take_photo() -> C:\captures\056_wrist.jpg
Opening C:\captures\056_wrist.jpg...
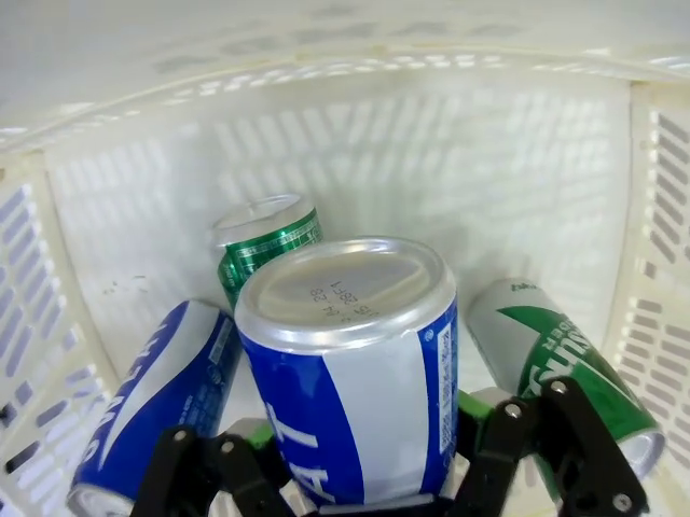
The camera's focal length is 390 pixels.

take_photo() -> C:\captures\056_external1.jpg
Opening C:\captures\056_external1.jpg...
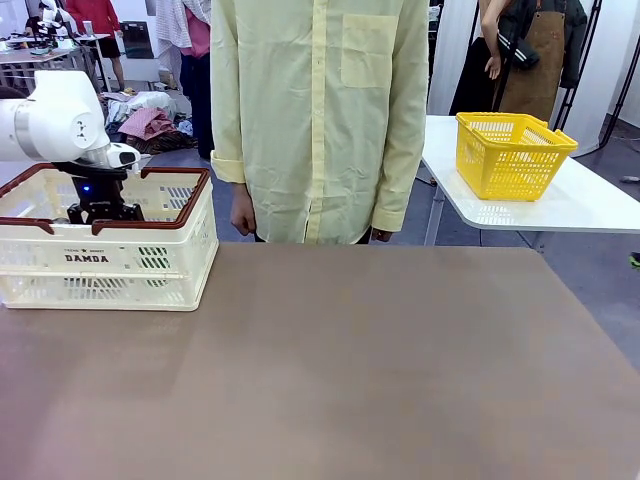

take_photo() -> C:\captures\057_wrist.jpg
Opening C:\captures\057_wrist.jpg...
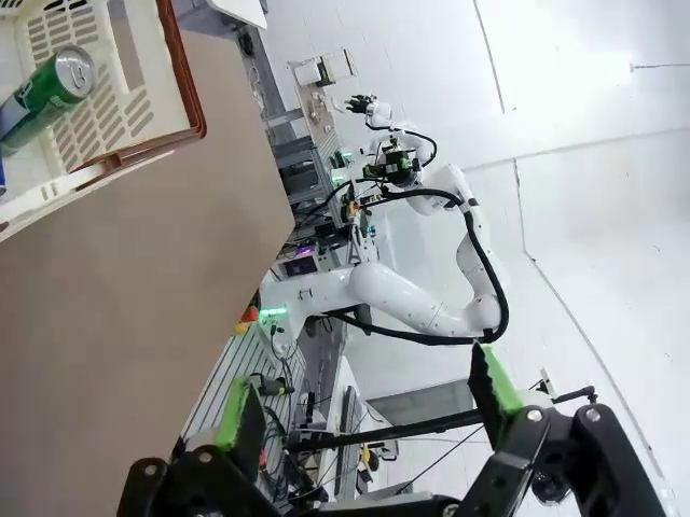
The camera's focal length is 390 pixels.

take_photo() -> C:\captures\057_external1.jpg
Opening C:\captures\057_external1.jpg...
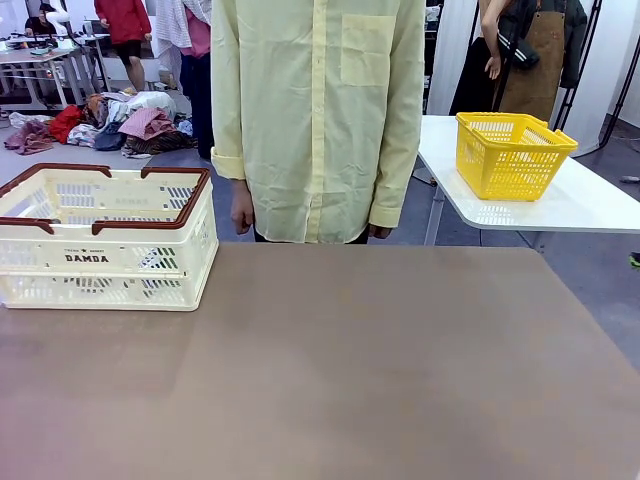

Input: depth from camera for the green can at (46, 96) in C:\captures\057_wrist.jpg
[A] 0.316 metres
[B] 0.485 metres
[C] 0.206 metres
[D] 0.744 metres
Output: [C]
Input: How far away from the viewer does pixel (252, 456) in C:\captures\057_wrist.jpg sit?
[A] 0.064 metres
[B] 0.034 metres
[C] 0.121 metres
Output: [C]
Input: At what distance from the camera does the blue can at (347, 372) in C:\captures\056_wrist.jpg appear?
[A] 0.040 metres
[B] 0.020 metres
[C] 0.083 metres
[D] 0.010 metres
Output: [C]
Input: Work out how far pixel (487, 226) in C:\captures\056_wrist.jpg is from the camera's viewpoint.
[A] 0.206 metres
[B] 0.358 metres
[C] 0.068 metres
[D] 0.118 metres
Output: [A]
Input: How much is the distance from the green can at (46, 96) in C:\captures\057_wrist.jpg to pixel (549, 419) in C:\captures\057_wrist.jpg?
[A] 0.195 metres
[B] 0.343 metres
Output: [B]
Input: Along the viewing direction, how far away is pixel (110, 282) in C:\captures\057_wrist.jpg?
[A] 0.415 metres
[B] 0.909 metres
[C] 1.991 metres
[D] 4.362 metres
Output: [A]
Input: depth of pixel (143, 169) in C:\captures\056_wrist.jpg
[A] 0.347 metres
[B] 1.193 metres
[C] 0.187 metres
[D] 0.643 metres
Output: [C]
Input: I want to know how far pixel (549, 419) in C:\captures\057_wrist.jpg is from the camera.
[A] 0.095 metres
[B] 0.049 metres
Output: [A]
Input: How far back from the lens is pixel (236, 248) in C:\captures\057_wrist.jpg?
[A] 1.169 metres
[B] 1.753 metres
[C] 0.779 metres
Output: [C]
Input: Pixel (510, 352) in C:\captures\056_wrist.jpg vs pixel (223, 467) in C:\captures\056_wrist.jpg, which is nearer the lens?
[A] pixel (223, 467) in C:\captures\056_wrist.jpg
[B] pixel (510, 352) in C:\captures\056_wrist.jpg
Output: [A]
